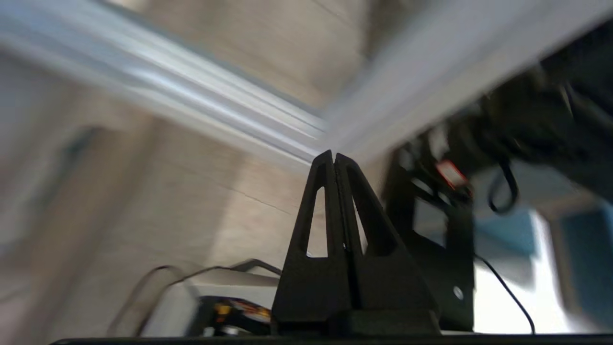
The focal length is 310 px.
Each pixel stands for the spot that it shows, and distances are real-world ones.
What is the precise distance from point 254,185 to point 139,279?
1.858 feet

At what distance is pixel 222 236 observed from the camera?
48.16 inches

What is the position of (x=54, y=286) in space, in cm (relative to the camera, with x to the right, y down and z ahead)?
(-52.6, 22.7, 64.3)

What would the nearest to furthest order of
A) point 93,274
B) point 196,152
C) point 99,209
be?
1. point 99,209
2. point 93,274
3. point 196,152

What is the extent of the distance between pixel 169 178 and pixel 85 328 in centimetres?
54.4

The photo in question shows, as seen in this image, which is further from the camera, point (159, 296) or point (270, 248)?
point (270, 248)

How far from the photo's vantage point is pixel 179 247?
112.6 centimetres

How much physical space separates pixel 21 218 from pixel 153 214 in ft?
1.838

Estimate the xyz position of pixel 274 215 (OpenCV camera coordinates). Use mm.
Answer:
(-144, 168, 1378)

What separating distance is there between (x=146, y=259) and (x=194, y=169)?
385mm

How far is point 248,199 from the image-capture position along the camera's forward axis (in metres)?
1.340

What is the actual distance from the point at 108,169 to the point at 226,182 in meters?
0.597

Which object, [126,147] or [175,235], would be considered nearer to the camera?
[126,147]

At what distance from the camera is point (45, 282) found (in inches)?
23.81

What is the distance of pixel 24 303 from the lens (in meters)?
0.577

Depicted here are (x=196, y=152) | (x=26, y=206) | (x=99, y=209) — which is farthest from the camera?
(x=196, y=152)

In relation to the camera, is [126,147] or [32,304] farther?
[126,147]

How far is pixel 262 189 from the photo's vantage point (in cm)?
139.6

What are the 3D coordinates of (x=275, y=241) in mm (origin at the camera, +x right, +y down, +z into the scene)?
(-134, 275, 1337)

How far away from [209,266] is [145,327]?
27.3 centimetres

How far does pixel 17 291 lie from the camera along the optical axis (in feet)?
1.882

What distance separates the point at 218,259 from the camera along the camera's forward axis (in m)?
1.186

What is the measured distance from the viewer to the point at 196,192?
1.231m
